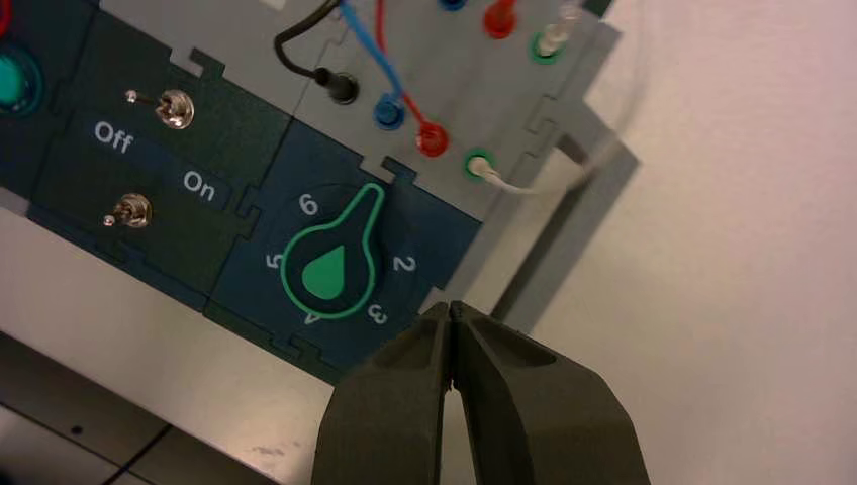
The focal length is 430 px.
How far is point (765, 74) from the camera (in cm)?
20.5
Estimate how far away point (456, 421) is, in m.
0.308
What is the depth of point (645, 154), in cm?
21.7
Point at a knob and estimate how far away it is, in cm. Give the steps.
Location: (330, 271)
Opposite edges: (286, 245), (375, 253)
Size in pixels = sqrt((375 - 286)^2 + (253 - 245)^2) = 89 px
Real size: about 3.9 cm
Depth = focal length * real size / size in pixels = 430 * 3.9 / 89 = 18.8 cm
